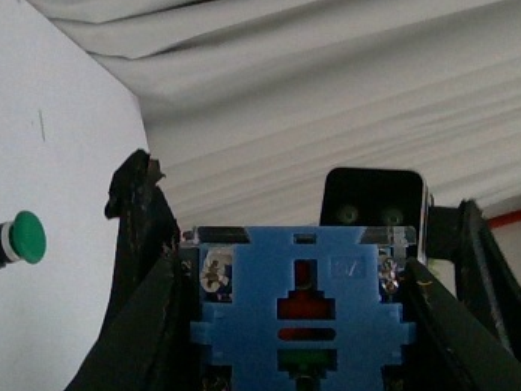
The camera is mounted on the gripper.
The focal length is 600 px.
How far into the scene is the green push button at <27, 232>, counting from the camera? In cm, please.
Approx. 42.1 cm
